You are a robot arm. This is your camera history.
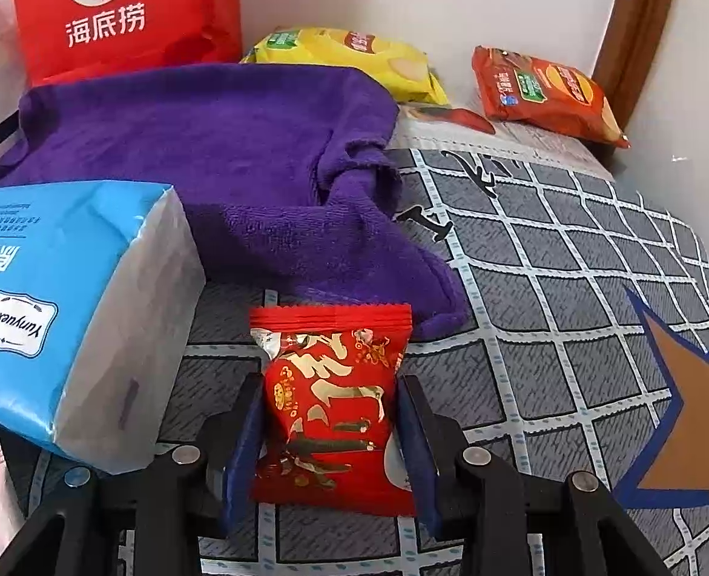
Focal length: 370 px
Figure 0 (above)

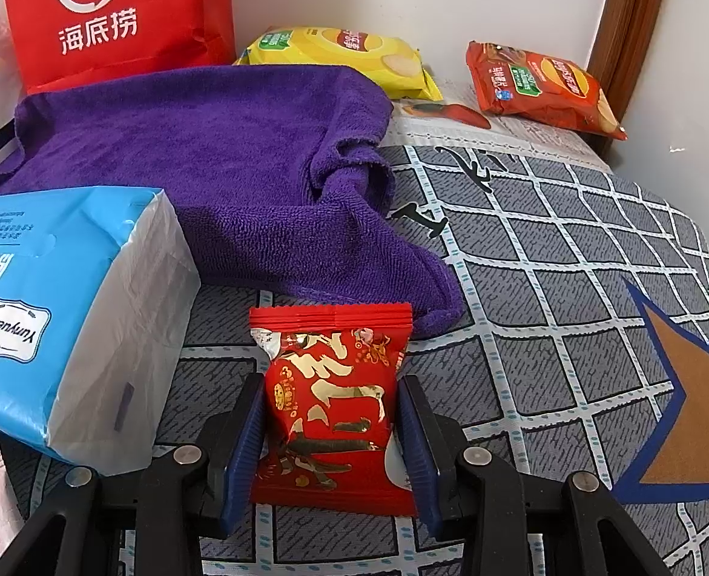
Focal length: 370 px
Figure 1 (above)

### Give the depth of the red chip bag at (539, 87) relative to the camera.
0.312 m

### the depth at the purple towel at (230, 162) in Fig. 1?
0.206 m

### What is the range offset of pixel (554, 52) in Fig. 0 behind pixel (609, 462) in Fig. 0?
0.250 m

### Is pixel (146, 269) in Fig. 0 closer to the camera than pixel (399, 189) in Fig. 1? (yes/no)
yes

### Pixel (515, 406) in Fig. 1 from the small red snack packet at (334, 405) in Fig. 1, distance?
0.070 m

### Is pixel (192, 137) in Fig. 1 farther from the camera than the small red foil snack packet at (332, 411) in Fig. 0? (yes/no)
yes

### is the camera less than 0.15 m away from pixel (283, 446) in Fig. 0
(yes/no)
yes

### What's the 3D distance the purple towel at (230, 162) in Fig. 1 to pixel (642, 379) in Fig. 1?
0.251 m

